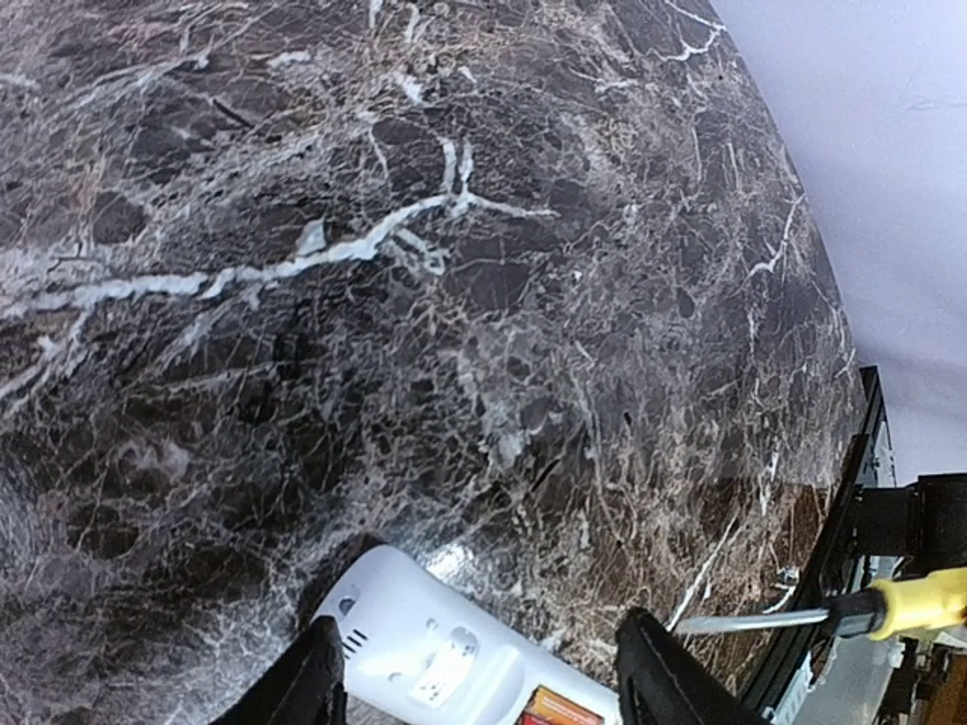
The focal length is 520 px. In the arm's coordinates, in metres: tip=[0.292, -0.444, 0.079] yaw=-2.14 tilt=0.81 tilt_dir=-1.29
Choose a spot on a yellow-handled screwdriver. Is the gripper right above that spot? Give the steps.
Yellow-handled screwdriver: at (884, 610)
Going straight down, the gripper lands at: (380, 585)
Error right in the picture ≈ 0.103 m
Error up in the picture ≈ -0.016 m
Picture right, in the arm's axes = (cos(yaw), sin(yaw)) = (cos(-2.14), sin(-2.14)) = (-0.539, -0.842)
Picture up, in the arm's axes = (-sin(yaw), cos(yaw)) = (0.842, -0.539)
Move = error right × picture right + error up × picture up = 0.103 × (-0.539, -0.842) + (-0.016) × (0.842, -0.539) = (-0.069, -0.078) m
Goal = tip + move = (0.292, -0.444) + (-0.069, -0.078) = (0.223, -0.522) m
Length of the move = √((-0.069)² + (-0.078)²) = 0.104 m
Lined up (within 0.02 m)? 0.104 ≥ 0.02, so no
